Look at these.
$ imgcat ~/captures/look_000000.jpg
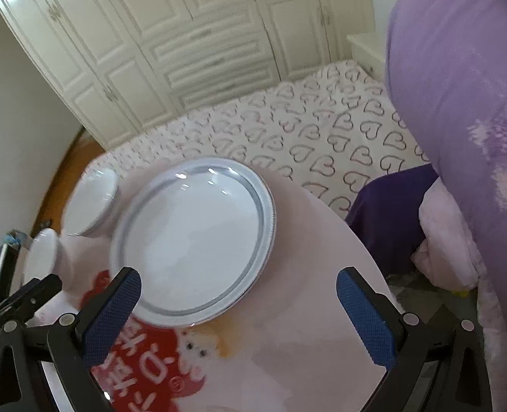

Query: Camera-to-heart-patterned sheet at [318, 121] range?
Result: 88.0 centimeters
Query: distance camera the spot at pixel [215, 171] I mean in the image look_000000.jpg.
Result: 27.5 centimeters
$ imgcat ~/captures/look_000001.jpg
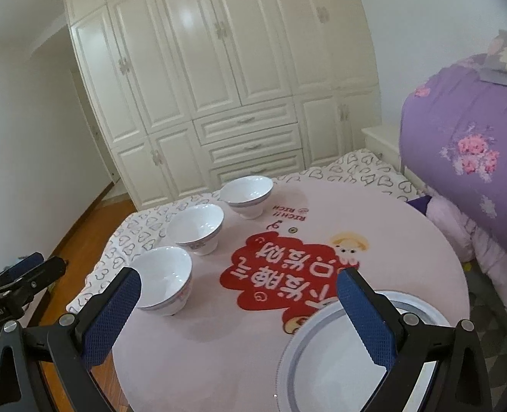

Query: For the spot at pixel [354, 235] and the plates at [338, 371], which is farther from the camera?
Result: the spot at pixel [354, 235]
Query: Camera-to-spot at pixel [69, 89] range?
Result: 218.6 centimeters
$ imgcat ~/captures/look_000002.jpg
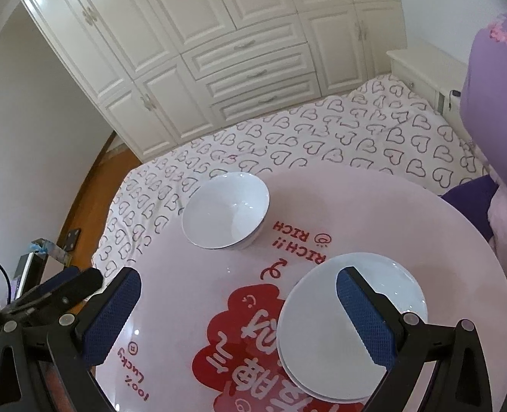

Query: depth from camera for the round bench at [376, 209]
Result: 27.0 centimeters
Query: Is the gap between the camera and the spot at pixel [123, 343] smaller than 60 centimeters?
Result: yep
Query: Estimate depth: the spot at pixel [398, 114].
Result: 84.3 centimeters
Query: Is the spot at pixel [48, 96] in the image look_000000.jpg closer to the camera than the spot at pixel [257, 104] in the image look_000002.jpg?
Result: nope
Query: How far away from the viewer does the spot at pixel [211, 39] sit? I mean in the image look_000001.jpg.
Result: 136.0 centimeters
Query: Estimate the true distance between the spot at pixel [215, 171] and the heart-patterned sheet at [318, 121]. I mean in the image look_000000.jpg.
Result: 74.1 centimeters
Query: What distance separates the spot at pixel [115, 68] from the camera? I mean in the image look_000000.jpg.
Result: 120.4 centimeters
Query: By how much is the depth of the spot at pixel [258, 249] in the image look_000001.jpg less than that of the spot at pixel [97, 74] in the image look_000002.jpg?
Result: 80.7 centimeters
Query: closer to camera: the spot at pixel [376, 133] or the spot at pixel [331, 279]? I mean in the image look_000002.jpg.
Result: the spot at pixel [331, 279]
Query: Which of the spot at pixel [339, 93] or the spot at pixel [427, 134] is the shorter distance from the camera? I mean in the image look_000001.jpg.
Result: the spot at pixel [427, 134]
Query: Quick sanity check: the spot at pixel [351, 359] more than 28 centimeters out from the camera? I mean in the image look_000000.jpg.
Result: nope
